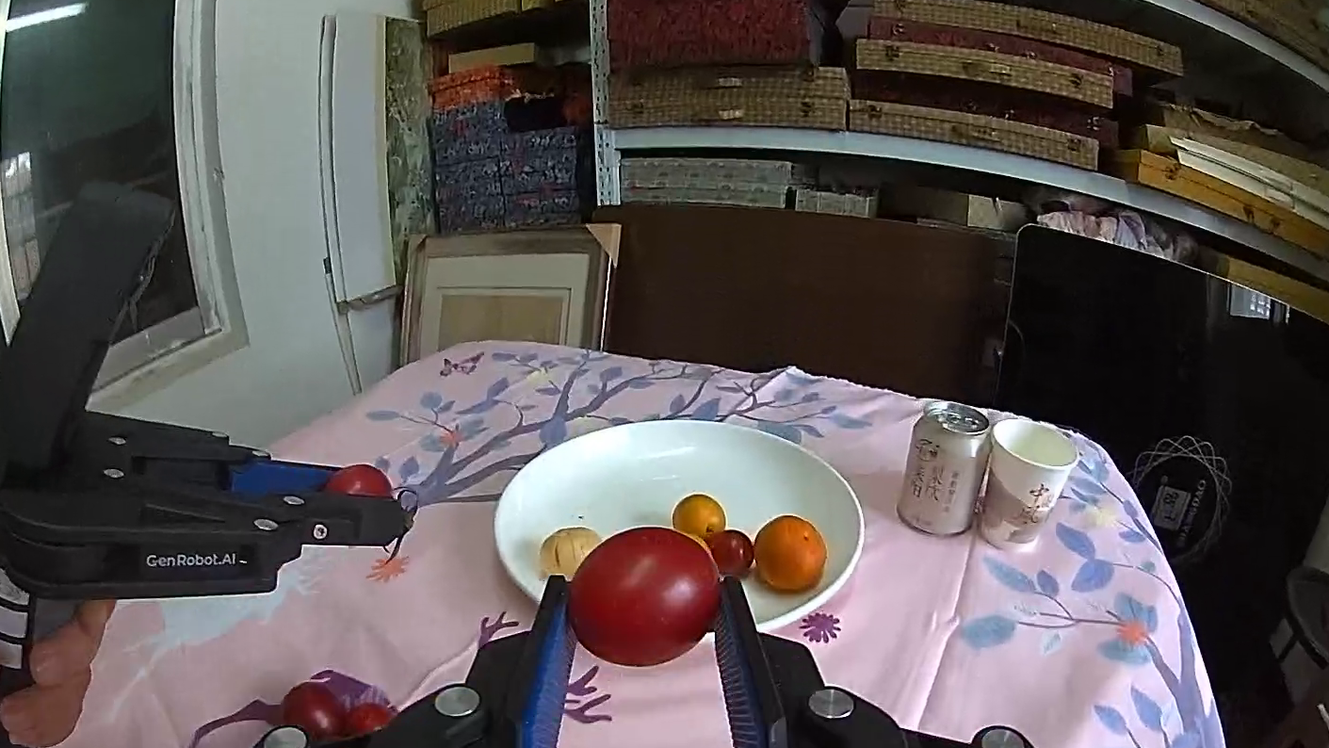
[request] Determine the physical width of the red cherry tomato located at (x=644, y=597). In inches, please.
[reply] Roughly 1.2 in.
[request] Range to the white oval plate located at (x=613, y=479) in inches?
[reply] Estimated at 18.9 in.
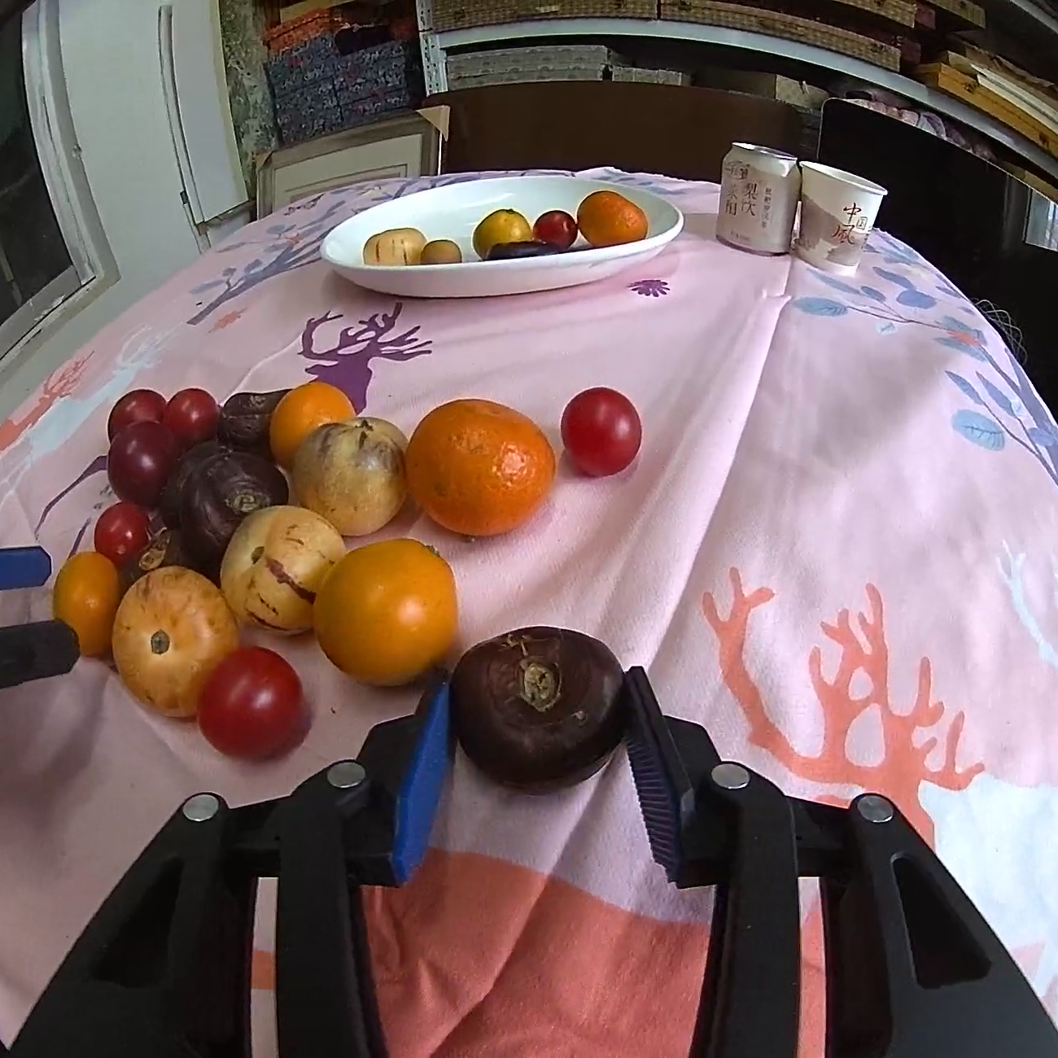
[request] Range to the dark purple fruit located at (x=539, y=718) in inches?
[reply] Estimated at 4.1 in.
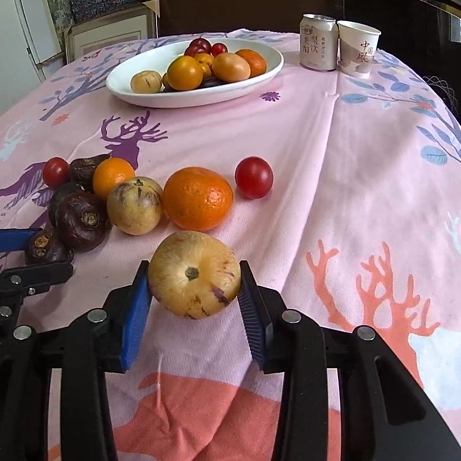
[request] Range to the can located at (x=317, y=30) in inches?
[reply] Estimated at 11.4 in.
